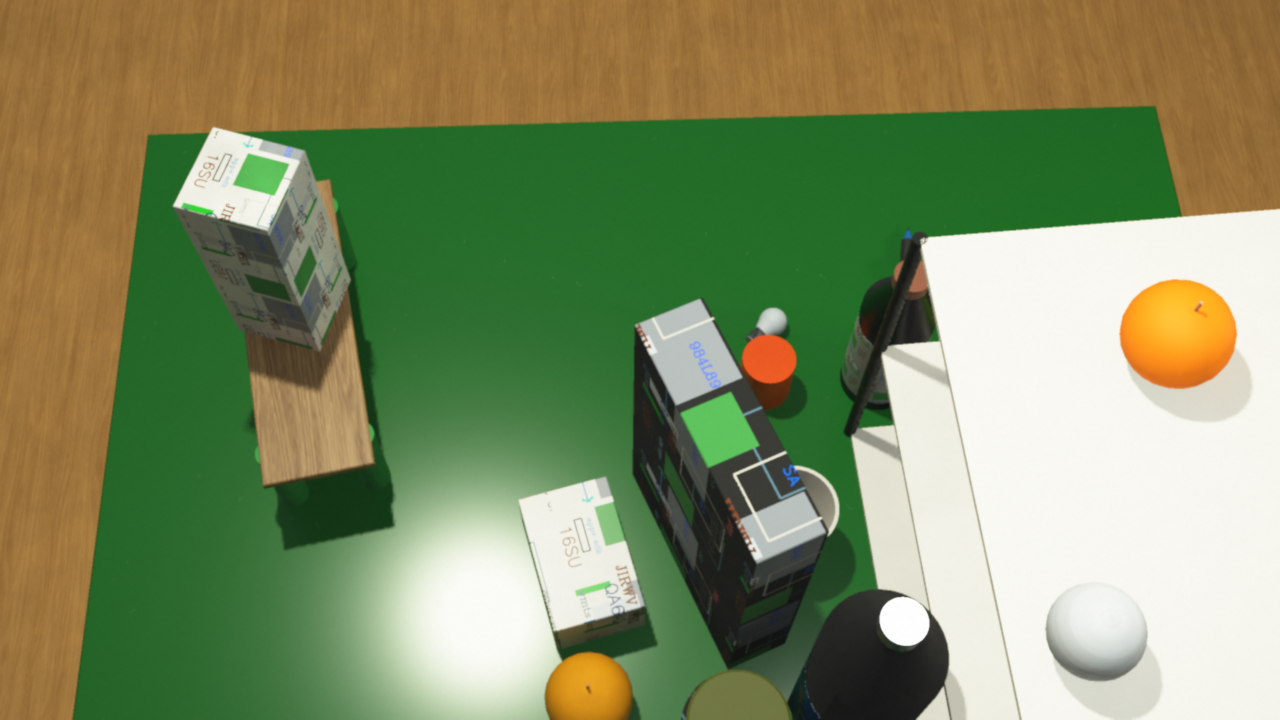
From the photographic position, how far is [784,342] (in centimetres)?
125.4

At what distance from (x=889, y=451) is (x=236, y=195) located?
0.597 meters

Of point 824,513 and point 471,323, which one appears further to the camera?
point 471,323

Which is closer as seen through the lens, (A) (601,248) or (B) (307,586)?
(B) (307,586)

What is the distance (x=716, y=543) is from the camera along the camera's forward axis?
1025 millimetres

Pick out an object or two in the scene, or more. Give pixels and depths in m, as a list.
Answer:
- box (720, 484): 0.949 m
- bulb (769, 324): 1.300 m

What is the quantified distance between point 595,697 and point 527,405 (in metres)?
0.291

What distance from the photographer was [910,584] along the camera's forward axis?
1213mm

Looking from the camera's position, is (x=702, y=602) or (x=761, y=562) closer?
(x=761, y=562)

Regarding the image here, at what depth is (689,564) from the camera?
1163 mm

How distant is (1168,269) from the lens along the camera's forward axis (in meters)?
0.966

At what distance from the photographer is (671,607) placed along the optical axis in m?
1.208

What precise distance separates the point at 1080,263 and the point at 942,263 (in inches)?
3.68

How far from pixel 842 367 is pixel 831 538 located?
0.157 m

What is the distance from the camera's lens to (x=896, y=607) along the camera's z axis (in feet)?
2.922

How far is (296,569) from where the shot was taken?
48.00 inches

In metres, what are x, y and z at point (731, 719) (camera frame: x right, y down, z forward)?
(0.066, 0.258, 1.027)

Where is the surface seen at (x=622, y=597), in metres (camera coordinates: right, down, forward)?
(-0.014, 0.191, 1.151)
